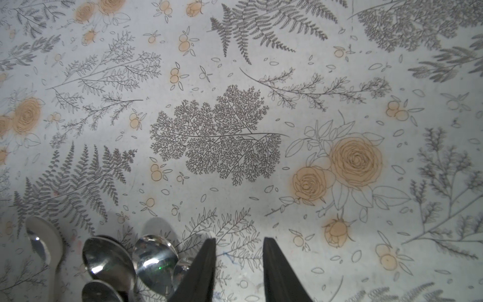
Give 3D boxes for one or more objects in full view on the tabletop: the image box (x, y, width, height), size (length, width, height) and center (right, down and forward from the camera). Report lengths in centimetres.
shiny metal spoon: [82, 236, 54, 65], [5.5, 3.5, 1.9], [-11.1, 9.2, 14.6] cm

